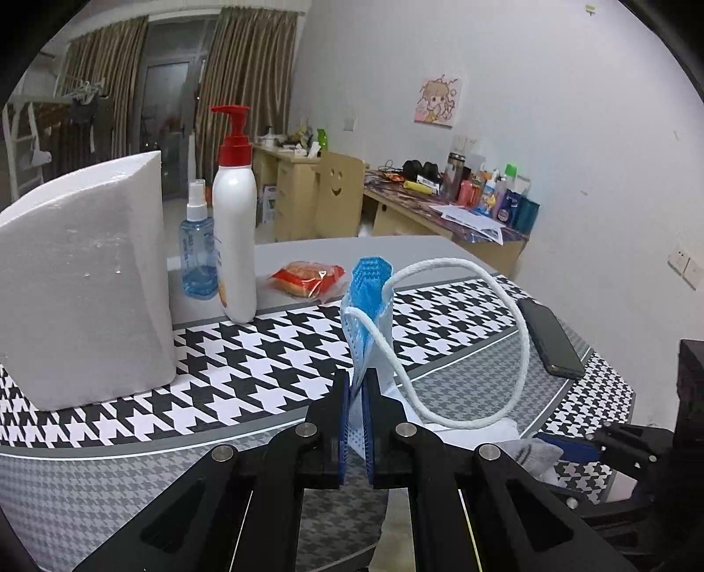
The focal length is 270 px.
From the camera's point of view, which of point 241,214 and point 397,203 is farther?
point 397,203

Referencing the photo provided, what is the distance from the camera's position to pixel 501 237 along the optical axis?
744 millimetres

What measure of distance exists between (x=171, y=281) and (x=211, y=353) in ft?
0.476

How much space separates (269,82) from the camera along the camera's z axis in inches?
96.28

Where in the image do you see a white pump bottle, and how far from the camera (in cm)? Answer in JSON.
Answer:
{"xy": [236, 238], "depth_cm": 20.2}

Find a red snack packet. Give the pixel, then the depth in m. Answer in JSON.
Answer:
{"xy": [308, 277], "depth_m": 0.300}

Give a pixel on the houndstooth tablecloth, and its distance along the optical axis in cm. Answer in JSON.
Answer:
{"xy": [264, 352], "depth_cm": 22.9}

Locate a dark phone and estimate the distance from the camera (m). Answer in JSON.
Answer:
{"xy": [550, 339], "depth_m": 0.303}

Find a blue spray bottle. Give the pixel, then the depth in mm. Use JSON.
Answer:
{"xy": [198, 255], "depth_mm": 247}

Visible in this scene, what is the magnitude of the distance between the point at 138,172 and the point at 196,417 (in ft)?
0.553

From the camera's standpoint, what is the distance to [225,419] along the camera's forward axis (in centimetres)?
16.8

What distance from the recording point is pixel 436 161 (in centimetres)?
127.5

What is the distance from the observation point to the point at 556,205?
0.808 m

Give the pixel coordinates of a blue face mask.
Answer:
[368, 304]

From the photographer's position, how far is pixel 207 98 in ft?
7.168

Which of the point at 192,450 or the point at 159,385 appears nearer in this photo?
the point at 192,450

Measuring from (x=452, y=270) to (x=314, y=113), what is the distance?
2.733 m

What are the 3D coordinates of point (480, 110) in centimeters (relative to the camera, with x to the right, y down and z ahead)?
(60.9, -94.6, 95.0)

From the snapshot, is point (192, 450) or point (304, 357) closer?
point (192, 450)

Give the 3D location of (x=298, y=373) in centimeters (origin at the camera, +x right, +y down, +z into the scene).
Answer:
(-4.7, 5.6, 21.7)

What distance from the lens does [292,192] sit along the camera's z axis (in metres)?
1.604

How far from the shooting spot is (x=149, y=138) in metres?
2.175

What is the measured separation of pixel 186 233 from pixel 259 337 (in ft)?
0.433
